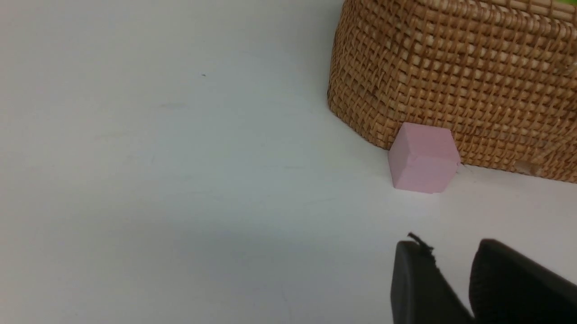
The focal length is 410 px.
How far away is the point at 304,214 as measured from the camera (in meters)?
0.266

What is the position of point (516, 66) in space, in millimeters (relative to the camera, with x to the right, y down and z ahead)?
(150, -67, 272)

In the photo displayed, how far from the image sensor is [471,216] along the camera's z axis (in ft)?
0.961

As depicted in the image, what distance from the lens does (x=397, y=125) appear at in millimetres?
310

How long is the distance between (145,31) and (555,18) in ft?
1.110

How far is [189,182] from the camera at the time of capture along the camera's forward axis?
0.268 m

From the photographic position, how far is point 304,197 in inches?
10.90

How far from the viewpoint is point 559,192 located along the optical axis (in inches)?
13.12

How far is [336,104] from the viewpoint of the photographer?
1.148 ft

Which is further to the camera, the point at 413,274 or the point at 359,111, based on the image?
the point at 359,111

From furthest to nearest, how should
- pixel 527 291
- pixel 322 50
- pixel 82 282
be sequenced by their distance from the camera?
pixel 322 50 → pixel 82 282 → pixel 527 291

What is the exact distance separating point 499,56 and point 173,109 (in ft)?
0.772

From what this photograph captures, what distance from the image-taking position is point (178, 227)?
24.1 cm

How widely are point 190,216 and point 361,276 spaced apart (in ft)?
0.358

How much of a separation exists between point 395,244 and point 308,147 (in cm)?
10.0

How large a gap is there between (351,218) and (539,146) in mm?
165

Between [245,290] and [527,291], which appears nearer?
[527,291]

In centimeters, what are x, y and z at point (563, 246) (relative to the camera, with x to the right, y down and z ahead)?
(19.2, 5.6, 28.8)

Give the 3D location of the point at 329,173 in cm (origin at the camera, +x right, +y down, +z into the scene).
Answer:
(2.9, 0.5, 29.9)

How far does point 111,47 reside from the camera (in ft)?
1.196

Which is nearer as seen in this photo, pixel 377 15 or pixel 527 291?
pixel 527 291

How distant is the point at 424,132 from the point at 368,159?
4.7cm

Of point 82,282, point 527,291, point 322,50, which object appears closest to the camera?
point 527,291
